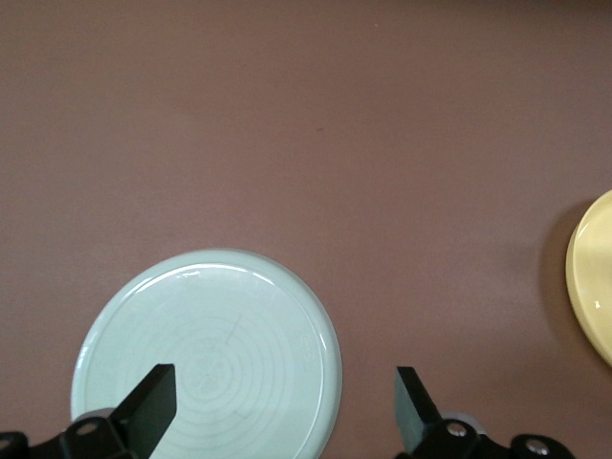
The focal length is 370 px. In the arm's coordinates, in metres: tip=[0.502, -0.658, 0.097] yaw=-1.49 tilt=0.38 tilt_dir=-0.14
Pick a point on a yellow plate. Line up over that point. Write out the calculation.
Yellow plate: pixel (589, 251)
Spot straight below the gripper: (283, 363)
Gap right in the picture: about 0.251 m
Gap up in the picture: about 0.080 m
Picture right, in the arm's axes = (cos(yaw), sin(yaw)) = (cos(-1.49), sin(-1.49)) = (0.081, -0.997)
Picture up, in the arm's axes = (-sin(yaw), cos(yaw)) = (0.997, 0.081)
Move = gap right * picture right + gap up * picture up = 0.251 * (0.081, -0.997) + 0.080 * (0.997, 0.081) = (0.100, -0.244) m
Target = tip + move = (0.502, -0.658) + (0.100, -0.244) = (0.602, -0.902) m
Distance to move = sqrt(0.100^2 + (-0.244)^2) = 0.264 m
Lined up to begin with (within 0.02 m)? 0.264 >= 0.02, so no
